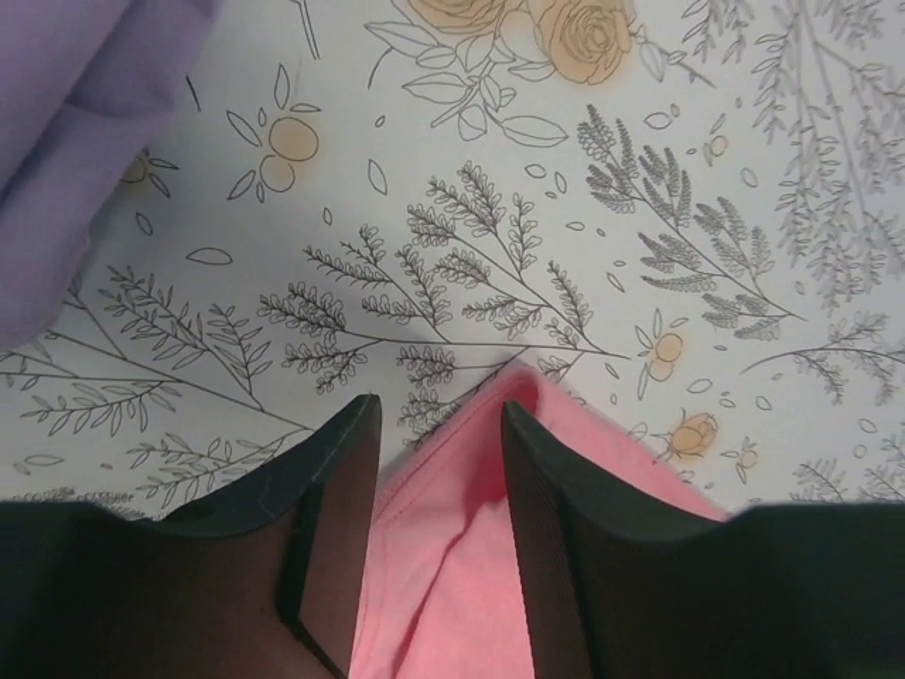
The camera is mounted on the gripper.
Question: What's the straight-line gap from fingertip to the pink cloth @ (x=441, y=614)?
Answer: ~9.0 centimeters

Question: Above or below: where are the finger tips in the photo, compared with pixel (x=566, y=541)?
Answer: above

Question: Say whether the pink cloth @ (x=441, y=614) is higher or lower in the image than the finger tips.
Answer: lower

